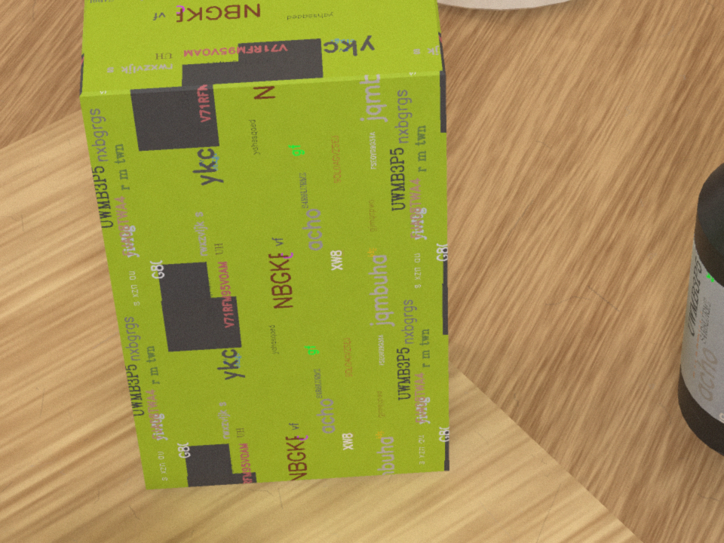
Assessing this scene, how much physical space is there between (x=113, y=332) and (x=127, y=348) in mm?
96

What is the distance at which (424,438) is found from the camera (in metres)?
0.672

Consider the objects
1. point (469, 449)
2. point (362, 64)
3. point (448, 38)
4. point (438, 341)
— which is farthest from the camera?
point (448, 38)

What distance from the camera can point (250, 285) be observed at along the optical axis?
619 mm

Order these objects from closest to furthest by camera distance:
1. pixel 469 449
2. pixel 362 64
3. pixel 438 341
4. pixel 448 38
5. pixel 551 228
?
1. pixel 362 64
2. pixel 438 341
3. pixel 469 449
4. pixel 551 228
5. pixel 448 38

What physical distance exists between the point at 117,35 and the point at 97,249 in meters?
0.187

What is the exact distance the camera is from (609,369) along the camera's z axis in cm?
71.2

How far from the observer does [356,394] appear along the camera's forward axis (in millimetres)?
656

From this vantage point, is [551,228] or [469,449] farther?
[551,228]

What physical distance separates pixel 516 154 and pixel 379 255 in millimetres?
182

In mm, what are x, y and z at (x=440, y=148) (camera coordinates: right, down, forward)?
(21, -33, 585)

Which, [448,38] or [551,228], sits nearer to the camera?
[551,228]

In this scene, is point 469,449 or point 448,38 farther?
point 448,38

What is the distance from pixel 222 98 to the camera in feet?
1.864

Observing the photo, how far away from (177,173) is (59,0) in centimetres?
28.6

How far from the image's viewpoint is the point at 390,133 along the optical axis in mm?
580

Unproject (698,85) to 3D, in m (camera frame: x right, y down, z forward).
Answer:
(0.124, -0.068, 0.806)

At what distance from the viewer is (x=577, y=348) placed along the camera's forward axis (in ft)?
2.359

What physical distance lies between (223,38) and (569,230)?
21.4 cm

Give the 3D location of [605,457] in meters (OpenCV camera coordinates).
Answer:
(0.076, 0.058, 0.687)

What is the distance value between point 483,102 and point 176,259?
0.734 ft

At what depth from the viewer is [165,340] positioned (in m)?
0.634

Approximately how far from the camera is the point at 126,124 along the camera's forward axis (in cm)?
57.3
